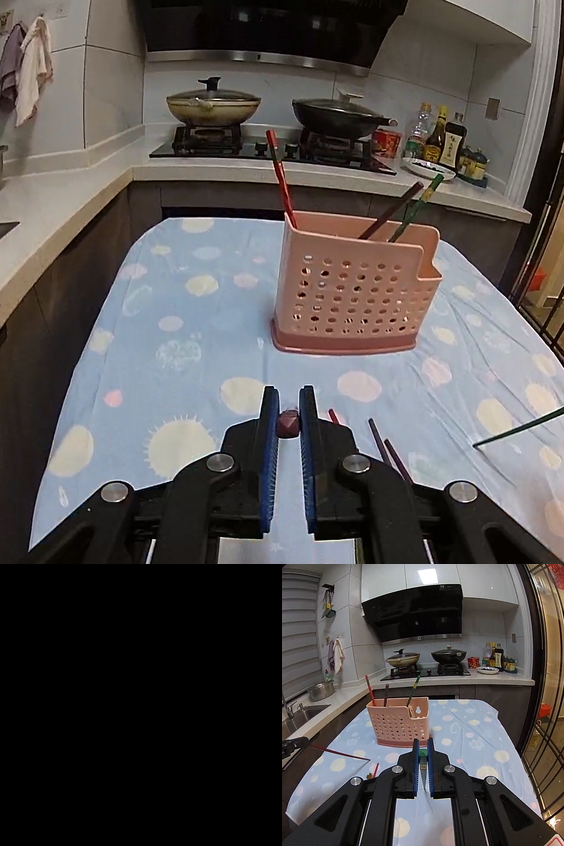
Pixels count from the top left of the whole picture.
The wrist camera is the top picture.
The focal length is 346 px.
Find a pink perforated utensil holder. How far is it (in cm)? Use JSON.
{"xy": [356, 301], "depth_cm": 36.3}
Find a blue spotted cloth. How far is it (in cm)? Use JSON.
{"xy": [198, 335], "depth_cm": 39.2}
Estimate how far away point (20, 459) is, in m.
0.352
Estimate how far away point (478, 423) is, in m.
0.329
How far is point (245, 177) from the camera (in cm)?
85.7
